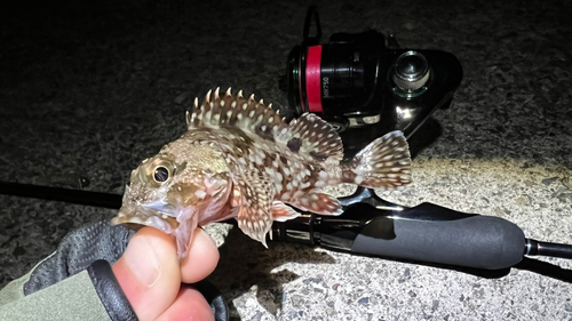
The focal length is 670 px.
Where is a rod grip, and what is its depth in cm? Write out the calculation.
Location: (445, 238)
Opposite edges: (358, 235), (523, 242)
Span in the image = √((523 - 358)² + (242 - 235)²) = 165 px
Real span ≈ 10.4 cm
Distance = focal length × real span / span in the image = 670 × 10.4 / 165 = 42.2 cm
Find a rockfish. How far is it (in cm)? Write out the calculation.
Location: (252, 170)
Opposite edges: (126, 186), (407, 150)
Span in the image = √((407 - 126)² + (186 - 150)²) = 283 px
Real span ≈ 15.9 cm
Distance = focal length × real span / span in the image = 670 × 15.9 / 283 = 37.6 cm
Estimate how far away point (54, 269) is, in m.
0.39
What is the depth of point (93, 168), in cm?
57.3
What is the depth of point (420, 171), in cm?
52.1
